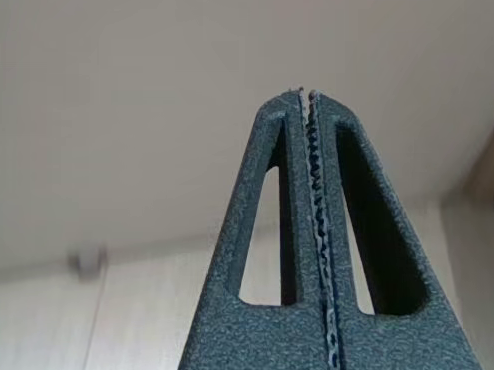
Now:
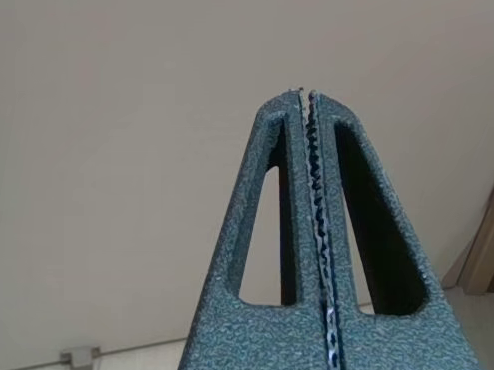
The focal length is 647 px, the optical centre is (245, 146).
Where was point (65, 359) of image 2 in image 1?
[73, 262]
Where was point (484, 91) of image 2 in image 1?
out of view
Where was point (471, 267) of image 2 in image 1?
[479, 177]
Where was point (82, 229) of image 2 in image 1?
[85, 139]
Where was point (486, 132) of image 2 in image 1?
out of view
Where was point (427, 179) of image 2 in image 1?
[440, 92]
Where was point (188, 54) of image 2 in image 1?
out of view
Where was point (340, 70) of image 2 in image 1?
out of view
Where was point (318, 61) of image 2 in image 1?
out of view
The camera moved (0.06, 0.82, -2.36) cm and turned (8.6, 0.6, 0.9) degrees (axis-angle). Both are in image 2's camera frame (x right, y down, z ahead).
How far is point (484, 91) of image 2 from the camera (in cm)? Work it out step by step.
In image 1: out of view, so can't triangulate
Depth ≈ 79.1 cm
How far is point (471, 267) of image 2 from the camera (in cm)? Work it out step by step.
In image 1: (479, 177)
Lens distortion: small
Corrected for the turn = (479, 177) rotated by (-8.6, -0.6, -0.9) degrees = (477, 272)
Parallax in x = 477 - 471 = 6 px, too small to triangulate
Depth ≈ 101.6 cm
